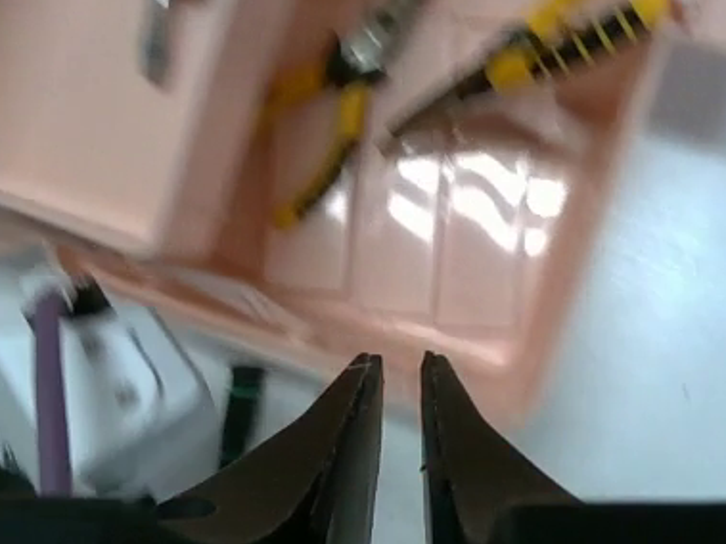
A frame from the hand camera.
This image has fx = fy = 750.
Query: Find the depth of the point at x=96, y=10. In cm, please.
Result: Maybe 30.6 cm.
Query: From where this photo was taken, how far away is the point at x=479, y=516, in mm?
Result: That's 72 mm.
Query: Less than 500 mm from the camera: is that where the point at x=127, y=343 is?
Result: yep
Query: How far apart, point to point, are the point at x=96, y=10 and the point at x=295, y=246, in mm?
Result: Just about 150 mm.
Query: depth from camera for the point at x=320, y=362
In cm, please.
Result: Looks like 30.1 cm.
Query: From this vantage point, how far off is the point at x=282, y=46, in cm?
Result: The camera is 41.5 cm from the point at x=282, y=46.
